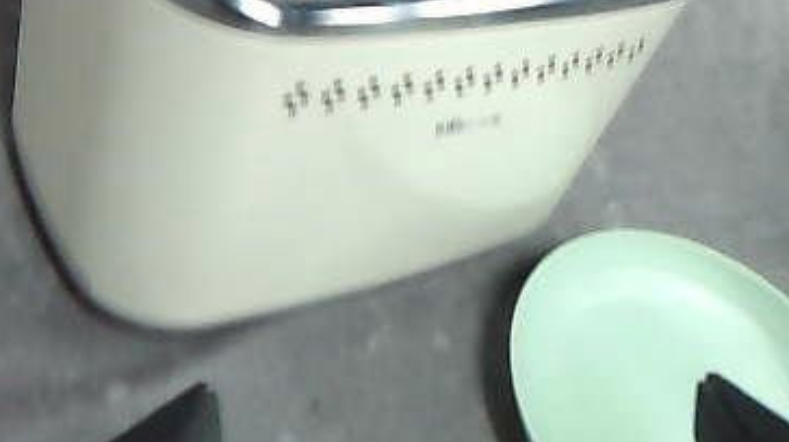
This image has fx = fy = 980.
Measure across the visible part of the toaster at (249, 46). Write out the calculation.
True span ≈ 25.1 cm
Opposite edges: (21, 25), (634, 82)
Apparent span = √((634 - 21)² + (82 - 25)²) = 616 px
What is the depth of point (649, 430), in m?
0.467
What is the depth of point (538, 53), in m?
0.368
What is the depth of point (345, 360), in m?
0.436
